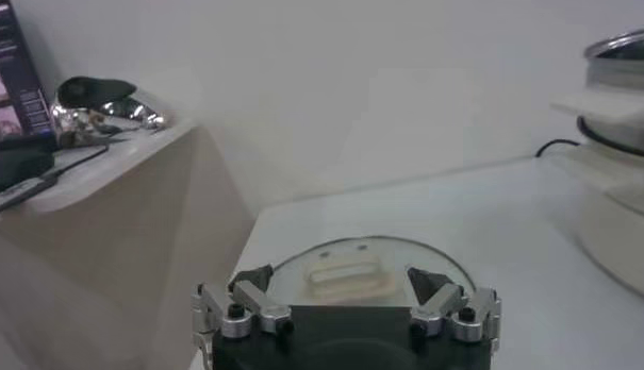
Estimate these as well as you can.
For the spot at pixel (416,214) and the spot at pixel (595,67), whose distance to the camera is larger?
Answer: The spot at pixel (416,214).
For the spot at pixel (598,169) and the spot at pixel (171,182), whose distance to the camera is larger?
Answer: The spot at pixel (171,182).
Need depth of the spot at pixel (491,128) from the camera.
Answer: 0.632 metres.
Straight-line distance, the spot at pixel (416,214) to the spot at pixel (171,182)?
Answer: 0.502 metres.
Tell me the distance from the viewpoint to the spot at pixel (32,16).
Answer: 0.624 metres.
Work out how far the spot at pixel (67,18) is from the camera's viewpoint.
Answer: 0.622 metres.
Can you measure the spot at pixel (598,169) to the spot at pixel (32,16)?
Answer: 0.870 metres.
